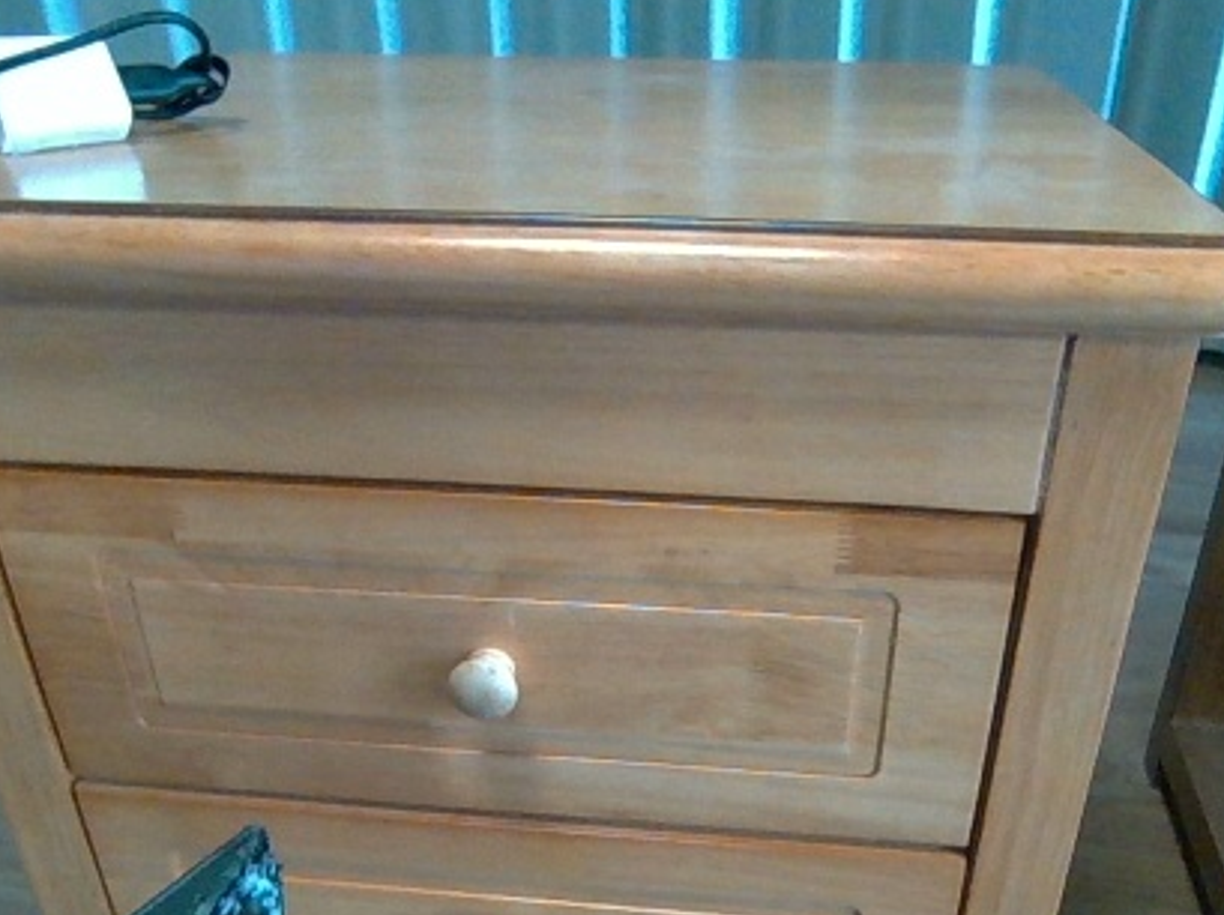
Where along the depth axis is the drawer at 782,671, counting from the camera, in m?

0.431 m.

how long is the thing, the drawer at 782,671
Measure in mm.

368 mm.

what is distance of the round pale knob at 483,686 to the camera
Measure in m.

0.426 m.

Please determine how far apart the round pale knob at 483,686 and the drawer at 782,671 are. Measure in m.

0.107 m.

